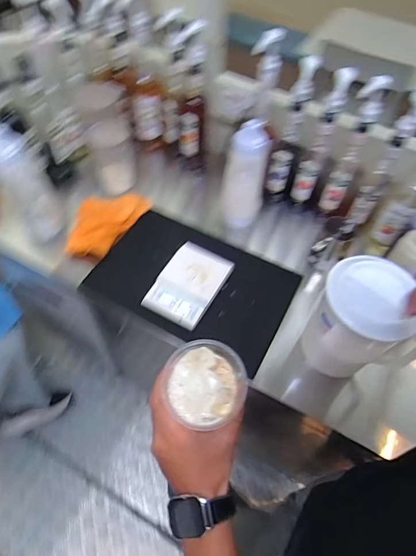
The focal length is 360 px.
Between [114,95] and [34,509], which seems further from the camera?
[34,509]

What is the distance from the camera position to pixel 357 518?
1.492ft

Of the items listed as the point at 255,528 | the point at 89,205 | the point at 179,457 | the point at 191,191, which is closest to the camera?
the point at 179,457

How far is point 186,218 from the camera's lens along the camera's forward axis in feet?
3.142

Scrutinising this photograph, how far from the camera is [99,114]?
102.9 cm

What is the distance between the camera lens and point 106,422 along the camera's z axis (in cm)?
141.7

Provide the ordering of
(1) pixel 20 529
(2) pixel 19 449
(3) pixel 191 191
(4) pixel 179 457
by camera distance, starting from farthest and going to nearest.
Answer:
1. (2) pixel 19 449
2. (1) pixel 20 529
3. (3) pixel 191 191
4. (4) pixel 179 457

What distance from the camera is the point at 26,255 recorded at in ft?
2.986

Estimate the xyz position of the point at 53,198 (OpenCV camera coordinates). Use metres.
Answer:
(-0.373, -0.192, 0.872)

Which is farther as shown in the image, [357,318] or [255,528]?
[255,528]

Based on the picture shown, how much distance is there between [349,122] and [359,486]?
28.44 inches

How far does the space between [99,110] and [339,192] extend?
69.6cm

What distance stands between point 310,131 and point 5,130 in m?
0.652

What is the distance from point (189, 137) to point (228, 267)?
1.284 feet

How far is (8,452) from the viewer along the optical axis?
1.322 metres

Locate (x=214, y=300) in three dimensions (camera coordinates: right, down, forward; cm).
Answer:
(1.5, 5.2, 82.6)

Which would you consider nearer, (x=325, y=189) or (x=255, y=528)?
(x=255, y=528)

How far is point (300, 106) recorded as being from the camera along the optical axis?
79.6 centimetres

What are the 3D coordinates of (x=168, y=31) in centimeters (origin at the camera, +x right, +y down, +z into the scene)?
(-9.1, -56.3, 82.9)

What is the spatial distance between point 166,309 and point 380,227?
539mm

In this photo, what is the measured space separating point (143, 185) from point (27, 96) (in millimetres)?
351

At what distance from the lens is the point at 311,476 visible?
4.100 feet

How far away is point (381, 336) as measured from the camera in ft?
1.812
